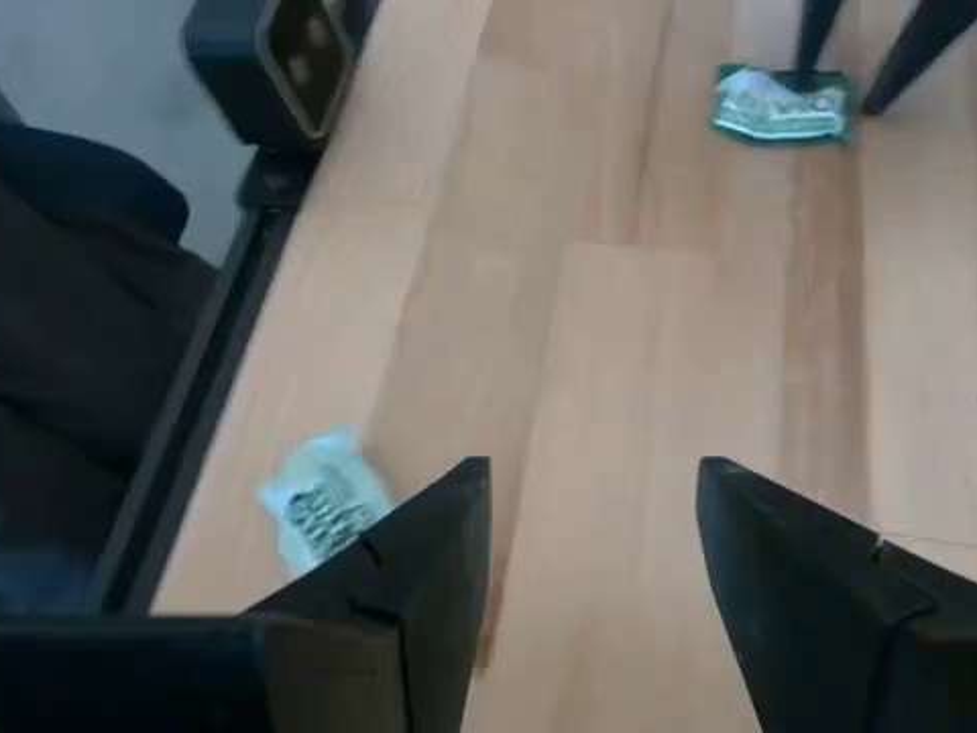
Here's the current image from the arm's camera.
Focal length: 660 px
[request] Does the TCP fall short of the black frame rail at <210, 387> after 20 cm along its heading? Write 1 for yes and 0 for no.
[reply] 0
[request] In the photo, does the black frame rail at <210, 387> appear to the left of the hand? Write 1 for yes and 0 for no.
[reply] 1
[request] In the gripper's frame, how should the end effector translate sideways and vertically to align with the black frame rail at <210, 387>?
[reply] left 11.1 cm and down 2.1 cm
